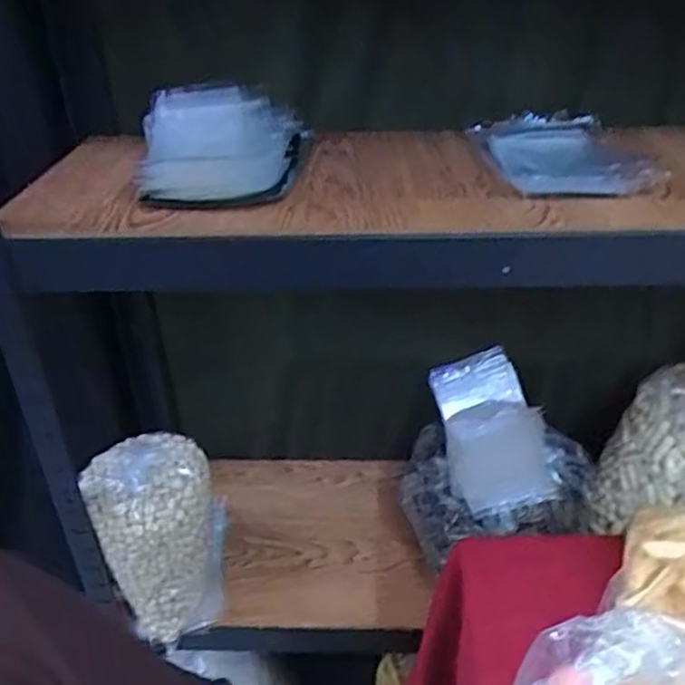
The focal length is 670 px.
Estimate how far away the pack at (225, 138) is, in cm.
65.5
